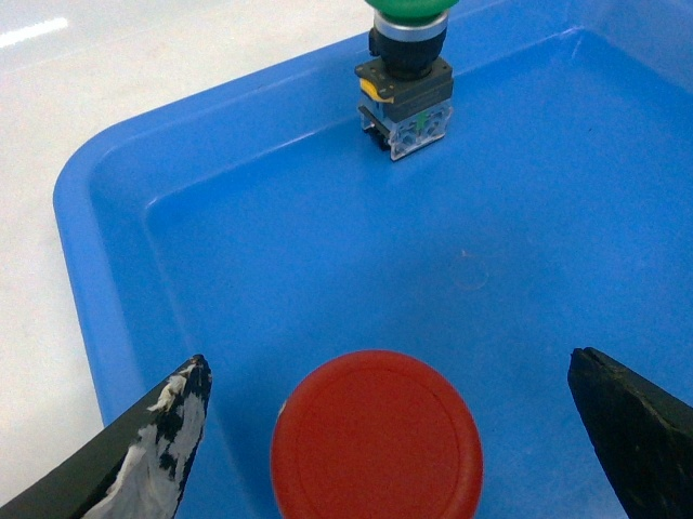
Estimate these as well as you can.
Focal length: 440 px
- the spot at pixel column 36, row 229 z-depth (inches): 8
- far object the spot at pixel column 90, row 482 vs the spot at pixel column 418, row 194: spot at pixel column 418, row 194
- closer one (the spot at pixel column 523, row 489, the spot at pixel column 627, row 224): spot at pixel column 523, row 489
- the spot at pixel column 249, row 477 distance from lens (inches): 6
- the spot at pixel column 298, row 438 camera depth (inches): 3
